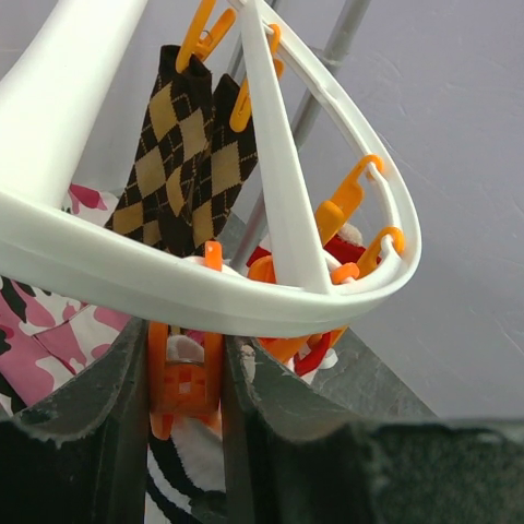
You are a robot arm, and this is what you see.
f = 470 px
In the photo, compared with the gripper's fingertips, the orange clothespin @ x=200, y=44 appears higher.
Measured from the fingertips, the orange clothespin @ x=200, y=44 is 27.5 cm away.
